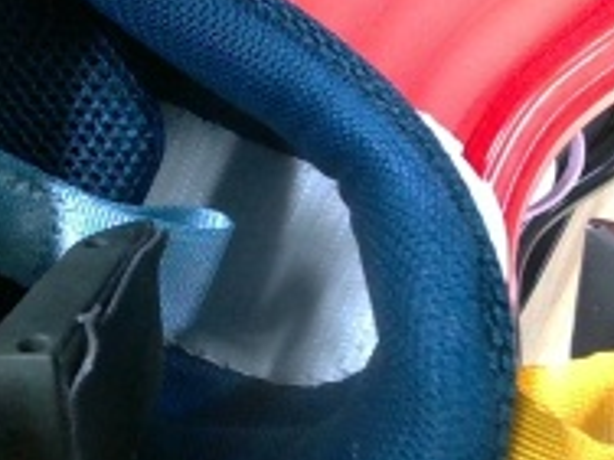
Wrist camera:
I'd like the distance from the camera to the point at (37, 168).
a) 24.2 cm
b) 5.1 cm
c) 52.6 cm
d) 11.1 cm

d

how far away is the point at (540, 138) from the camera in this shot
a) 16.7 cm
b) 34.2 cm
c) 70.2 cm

a

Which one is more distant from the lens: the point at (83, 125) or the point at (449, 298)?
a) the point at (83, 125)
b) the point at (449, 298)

a

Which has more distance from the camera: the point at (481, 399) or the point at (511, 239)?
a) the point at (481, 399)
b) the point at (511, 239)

b

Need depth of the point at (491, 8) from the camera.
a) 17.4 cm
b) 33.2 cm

a

